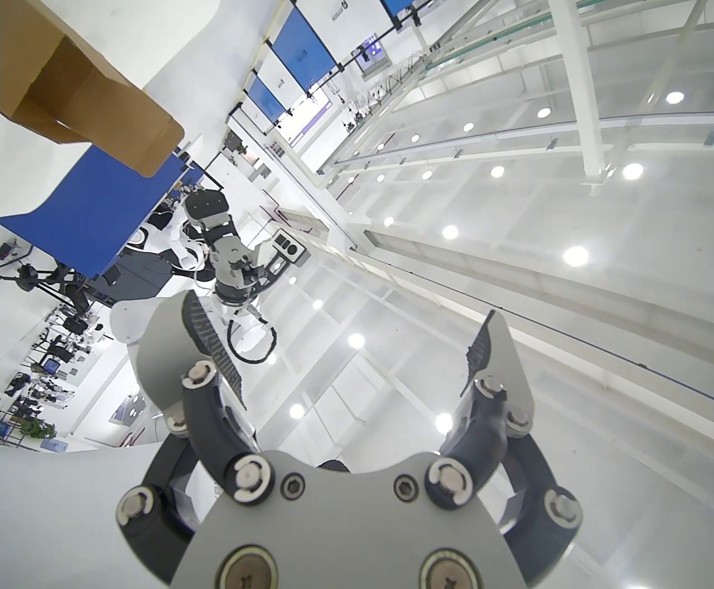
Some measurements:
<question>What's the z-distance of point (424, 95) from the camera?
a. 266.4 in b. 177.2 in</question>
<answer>a.</answer>
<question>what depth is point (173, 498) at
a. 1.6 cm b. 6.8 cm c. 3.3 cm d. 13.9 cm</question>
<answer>b.</answer>
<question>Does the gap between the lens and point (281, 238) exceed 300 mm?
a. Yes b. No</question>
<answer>a.</answer>
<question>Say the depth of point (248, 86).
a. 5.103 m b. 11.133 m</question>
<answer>a.</answer>
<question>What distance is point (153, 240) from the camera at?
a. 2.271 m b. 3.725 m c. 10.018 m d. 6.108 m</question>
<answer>a.</answer>
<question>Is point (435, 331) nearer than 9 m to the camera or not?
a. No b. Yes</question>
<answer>b.</answer>
